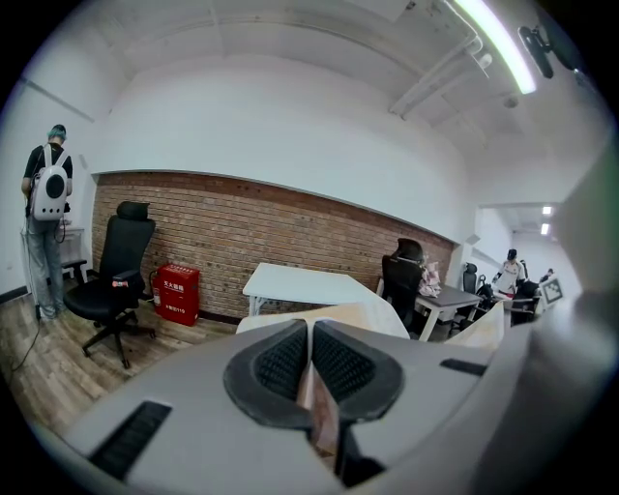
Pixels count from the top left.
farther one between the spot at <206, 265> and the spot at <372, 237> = The spot at <372, 237>.
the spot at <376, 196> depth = 1.39 m.
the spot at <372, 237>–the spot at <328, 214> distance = 0.59 m.
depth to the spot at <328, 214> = 1.44 m.
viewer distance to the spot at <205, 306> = 1.30 m.
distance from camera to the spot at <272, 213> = 1.33 m.
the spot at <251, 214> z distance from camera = 1.30 m.
